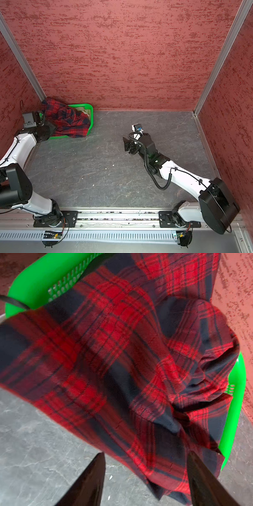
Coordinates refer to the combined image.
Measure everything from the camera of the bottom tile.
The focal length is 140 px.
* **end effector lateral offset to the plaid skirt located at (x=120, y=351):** Left 2.5 cm
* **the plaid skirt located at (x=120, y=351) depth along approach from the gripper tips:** 8.4 cm
